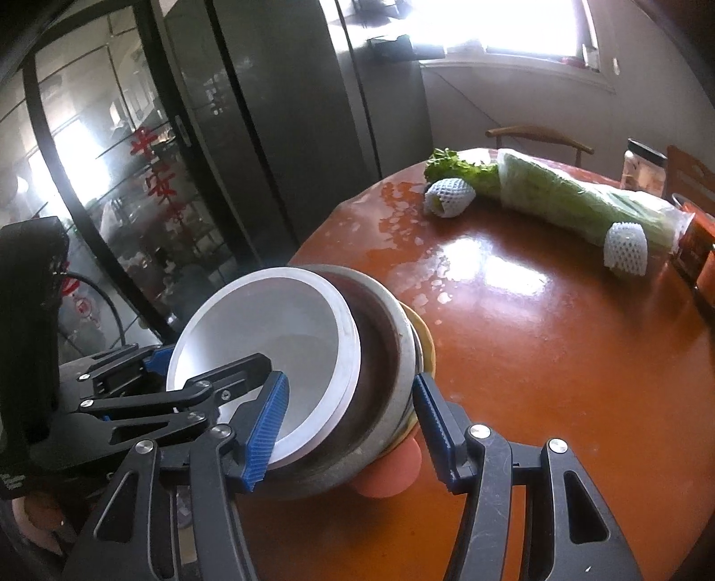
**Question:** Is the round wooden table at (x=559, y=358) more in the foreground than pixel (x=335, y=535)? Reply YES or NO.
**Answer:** NO.

